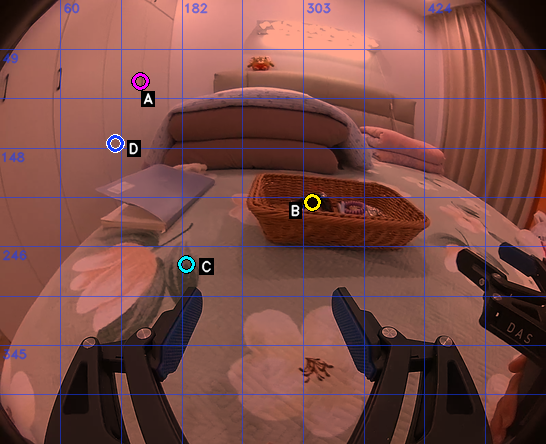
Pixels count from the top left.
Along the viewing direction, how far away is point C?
Around 256 millimetres.

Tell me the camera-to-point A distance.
Maybe 1058 millimetres.

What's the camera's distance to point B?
Somewhere near 337 millimetres.

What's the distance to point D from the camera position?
Roughly 1007 millimetres.

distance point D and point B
Best guess: 1367 millimetres.

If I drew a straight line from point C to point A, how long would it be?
The distance is about 1677 millimetres.

